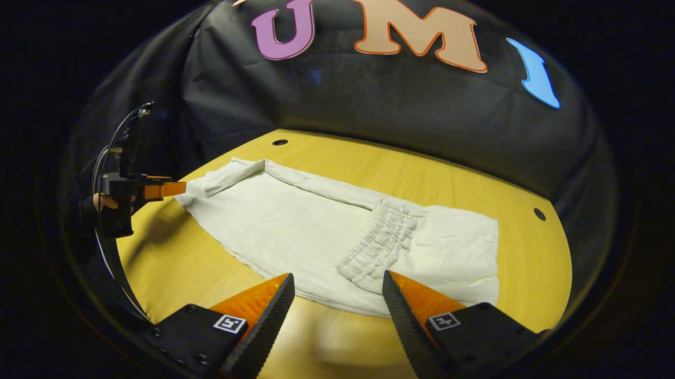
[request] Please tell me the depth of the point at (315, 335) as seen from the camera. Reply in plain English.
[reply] Close to 14.4 cm.
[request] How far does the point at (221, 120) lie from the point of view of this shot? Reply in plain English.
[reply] I'd say 72.5 cm.
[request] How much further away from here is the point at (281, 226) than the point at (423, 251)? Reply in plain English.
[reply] Roughly 7.3 cm.
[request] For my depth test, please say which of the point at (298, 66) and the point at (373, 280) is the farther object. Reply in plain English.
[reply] My answer is the point at (298, 66).
